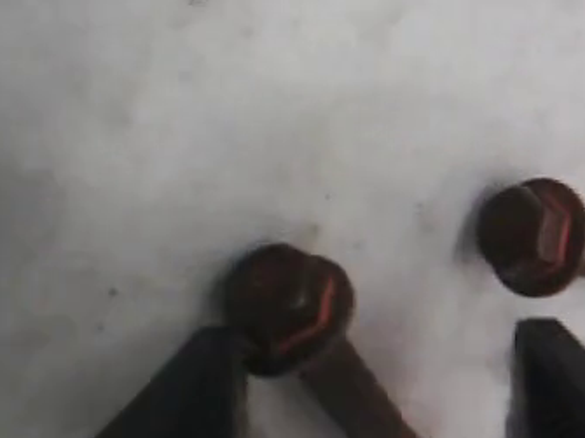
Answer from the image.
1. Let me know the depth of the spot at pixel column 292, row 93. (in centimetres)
About 12.9 centimetres.
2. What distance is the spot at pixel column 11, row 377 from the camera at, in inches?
About 5.1 inches.
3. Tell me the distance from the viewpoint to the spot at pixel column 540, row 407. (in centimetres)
About 10.5 centimetres.
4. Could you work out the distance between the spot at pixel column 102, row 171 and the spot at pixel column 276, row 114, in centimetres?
About 2.7 centimetres.
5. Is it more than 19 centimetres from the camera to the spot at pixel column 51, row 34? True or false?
False.
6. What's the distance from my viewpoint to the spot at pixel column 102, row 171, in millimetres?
About 122 millimetres.
